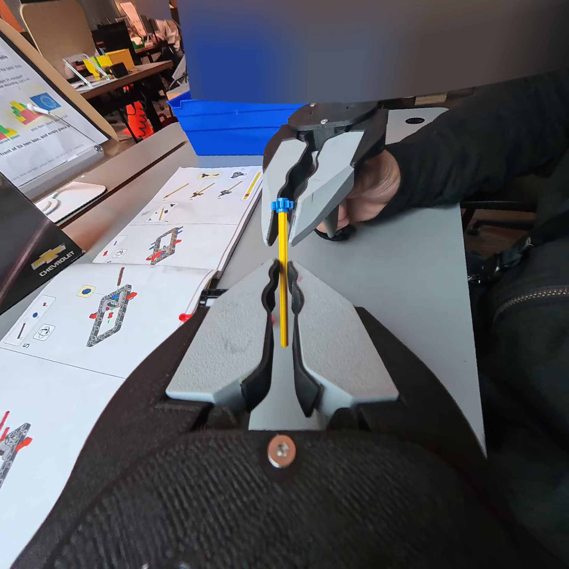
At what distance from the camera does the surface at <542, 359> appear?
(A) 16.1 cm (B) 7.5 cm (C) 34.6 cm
A

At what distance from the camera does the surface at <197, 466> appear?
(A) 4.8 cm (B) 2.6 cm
A

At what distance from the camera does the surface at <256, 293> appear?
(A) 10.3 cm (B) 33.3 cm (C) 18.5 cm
A

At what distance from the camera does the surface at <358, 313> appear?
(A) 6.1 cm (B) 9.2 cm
B

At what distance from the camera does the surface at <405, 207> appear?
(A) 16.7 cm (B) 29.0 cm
B

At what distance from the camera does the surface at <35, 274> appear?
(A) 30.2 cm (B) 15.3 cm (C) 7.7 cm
A

